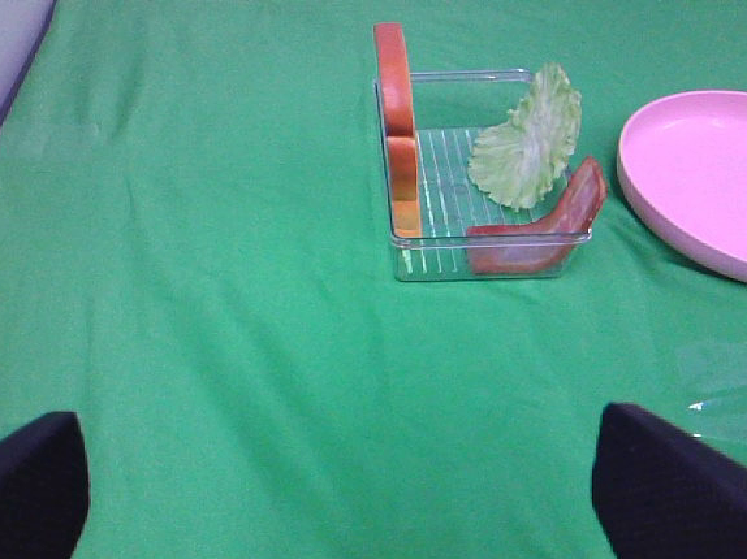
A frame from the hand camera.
Question: pointing at the upright bread slice located at (x=394, y=124): required horizontal and vertical move
Reply in plain English.
Answer: 40mm to the right and 22mm up to line up with the upright bread slice located at (x=394, y=124).

Question: i need the depth for the upright bread slice located at (x=394, y=124)
Tell me briefly.
Answer: 413mm.

